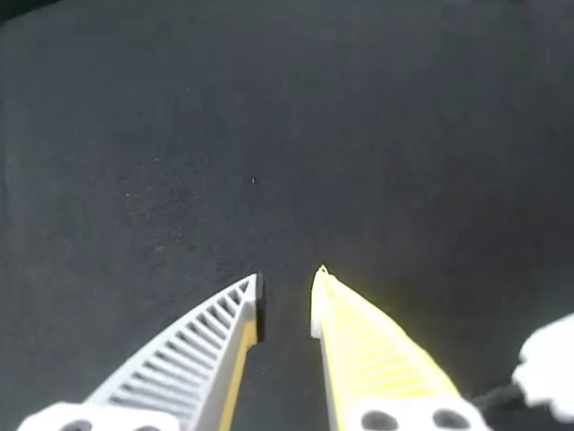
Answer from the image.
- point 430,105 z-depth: 0.246 m
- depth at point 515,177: 0.214 m
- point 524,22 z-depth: 0.275 m
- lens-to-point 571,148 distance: 0.219 m
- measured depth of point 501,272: 0.189 m
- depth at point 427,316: 0.183 m
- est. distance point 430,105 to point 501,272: 0.105 m
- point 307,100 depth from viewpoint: 0.260 m
